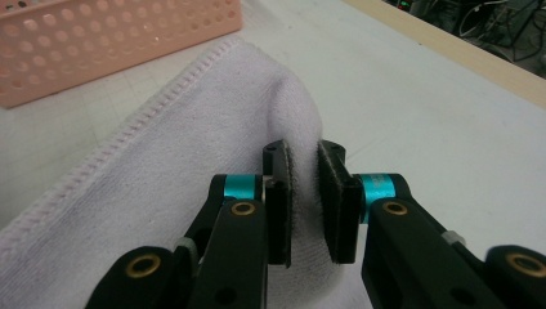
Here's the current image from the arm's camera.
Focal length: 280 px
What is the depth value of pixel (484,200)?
approx. 18.9 cm

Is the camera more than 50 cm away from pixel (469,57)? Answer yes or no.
no

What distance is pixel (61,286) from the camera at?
approx. 11.7 cm

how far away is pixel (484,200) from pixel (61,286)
approx. 24.6 cm

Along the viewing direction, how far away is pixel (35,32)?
approx. 24.2 cm

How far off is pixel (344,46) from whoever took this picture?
approx. 30.8 cm

